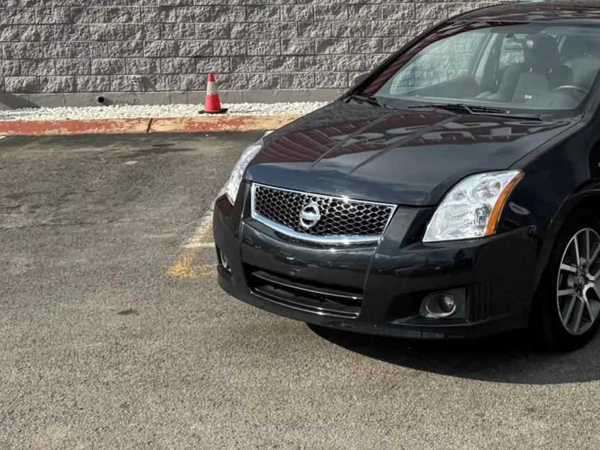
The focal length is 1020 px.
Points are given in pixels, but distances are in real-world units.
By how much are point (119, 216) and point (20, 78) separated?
20.6ft

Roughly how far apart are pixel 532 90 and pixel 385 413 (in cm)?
195

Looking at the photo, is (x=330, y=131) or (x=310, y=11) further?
(x=310, y=11)

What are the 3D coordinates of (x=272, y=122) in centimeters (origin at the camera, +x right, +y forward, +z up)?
(-29, 1143, 114)

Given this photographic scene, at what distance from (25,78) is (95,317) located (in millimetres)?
8423

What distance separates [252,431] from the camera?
157 inches

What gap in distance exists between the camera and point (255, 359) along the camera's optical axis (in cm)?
469

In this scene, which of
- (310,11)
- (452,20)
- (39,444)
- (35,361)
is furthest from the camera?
(310,11)

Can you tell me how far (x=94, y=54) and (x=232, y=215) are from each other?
8757 millimetres

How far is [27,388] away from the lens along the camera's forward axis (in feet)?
14.9

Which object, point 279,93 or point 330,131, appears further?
point 279,93

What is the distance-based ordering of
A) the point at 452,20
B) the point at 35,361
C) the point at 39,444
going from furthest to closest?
the point at 452,20, the point at 35,361, the point at 39,444

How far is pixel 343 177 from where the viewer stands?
14.5ft

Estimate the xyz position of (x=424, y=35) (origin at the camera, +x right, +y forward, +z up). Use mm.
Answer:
(737, 6014, 1129)

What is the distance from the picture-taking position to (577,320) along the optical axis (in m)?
4.55

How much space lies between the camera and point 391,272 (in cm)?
415

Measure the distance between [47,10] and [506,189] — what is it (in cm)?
990

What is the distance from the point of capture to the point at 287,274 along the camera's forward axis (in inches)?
175

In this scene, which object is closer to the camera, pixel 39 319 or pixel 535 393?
pixel 535 393

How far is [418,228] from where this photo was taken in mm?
4171

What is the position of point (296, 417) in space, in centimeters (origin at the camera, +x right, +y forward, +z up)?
(0, 409, -73)

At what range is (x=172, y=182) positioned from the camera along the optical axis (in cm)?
866

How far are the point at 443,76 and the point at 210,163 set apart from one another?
4137mm
